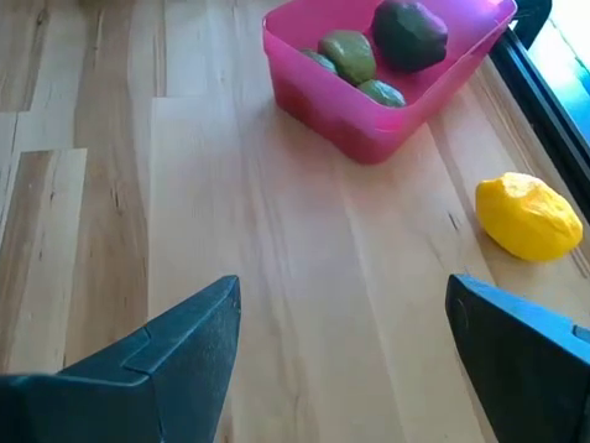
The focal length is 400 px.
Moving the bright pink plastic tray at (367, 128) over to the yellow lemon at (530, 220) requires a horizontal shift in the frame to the right.
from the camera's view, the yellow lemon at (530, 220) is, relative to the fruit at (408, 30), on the right.
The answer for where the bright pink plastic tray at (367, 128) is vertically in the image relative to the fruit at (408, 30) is down.
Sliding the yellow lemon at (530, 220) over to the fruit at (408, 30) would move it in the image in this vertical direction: up.
